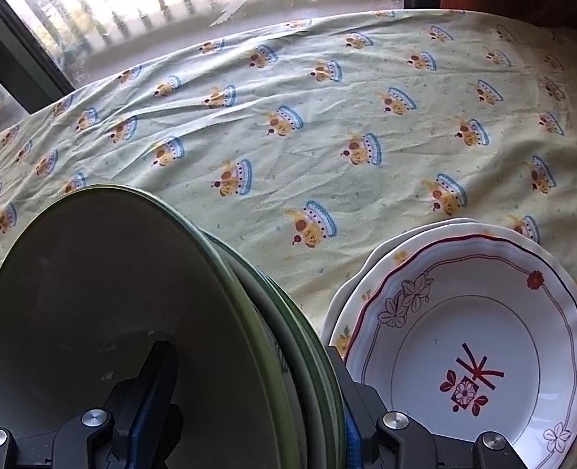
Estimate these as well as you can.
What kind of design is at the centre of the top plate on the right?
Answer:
A red floral design
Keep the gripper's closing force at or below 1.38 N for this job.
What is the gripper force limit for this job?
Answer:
1.38 N
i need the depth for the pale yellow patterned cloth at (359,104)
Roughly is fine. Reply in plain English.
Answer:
32 cm, roughly.
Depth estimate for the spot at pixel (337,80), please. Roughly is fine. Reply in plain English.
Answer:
Depth: 34 cm.
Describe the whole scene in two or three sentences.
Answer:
A table is covered with a pale cloth printed with small blue and orange-yellow figures. A stack of dark, round, green-rimmed dishes fills the lower left, and white plates with reddish decoration sit at the right. Black gripper parts with silver screws reach in from the bottom edge.
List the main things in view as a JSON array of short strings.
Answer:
["dark round dishes with green rims", "white plates", "patterned tablecloth", "black gripper parts"]
